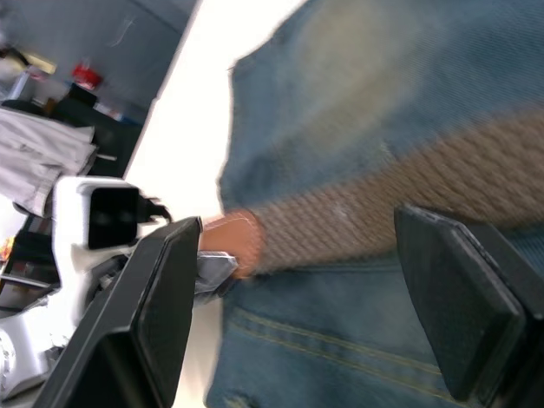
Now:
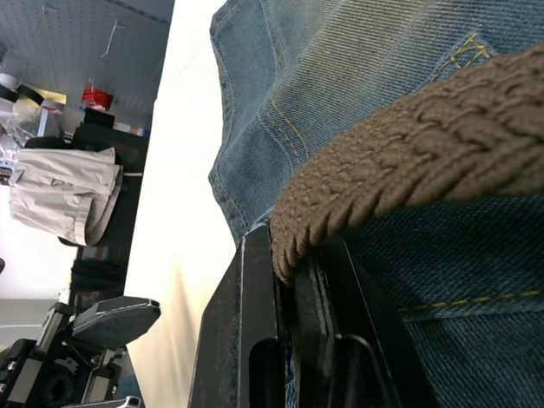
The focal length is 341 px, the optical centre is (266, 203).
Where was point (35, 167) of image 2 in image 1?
[6, 129]
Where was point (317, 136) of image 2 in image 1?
[300, 169]
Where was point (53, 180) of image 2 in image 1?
[23, 145]
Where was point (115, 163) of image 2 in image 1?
[92, 143]
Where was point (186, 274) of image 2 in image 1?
hidden
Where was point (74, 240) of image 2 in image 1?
[31, 208]
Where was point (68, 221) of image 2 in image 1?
[30, 189]
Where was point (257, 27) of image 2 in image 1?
[270, 82]
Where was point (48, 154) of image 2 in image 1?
[22, 119]
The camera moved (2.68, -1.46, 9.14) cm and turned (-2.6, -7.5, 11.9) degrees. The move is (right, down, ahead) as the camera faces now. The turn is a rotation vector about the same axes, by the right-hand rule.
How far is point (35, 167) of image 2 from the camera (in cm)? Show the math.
Same point in image 1: (6, 129)
Lens distortion: small
Without the rotation = (6, 129) rotated by (2.6, 7.5, -11.9) degrees = (59, 167)
Parallax in x = 59 - 35 = 24 px
Pixels from centre = 59 - 266 = -207 px
Depth = (focal length * move right - pixels from centre * move ahead) / parallax = (341 * 2.68 - (-207) * 9.14) / 24 = (913.88 - (-1891.98)) / 24 = 2805.86 / 24 = 116.9 cm
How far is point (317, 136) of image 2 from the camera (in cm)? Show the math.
Same point in image 1: (300, 169)
Lens distortion: small
Without the rotation = (300, 169) rotated by (2.6, 7.5, -11.9) degrees = (336, 141)
Parallax in x = 336 - 317 = 19 px
Pixels from centre = 336 - 266 = 70 px
Depth = (focal length * move right - pixels from centre * move ahead) / parallax = (341 * 2.68 - 70 * 9.14) / 19 = (913.88 - 639.8) / 19 = 274.08 / 19 = 14.4 cm
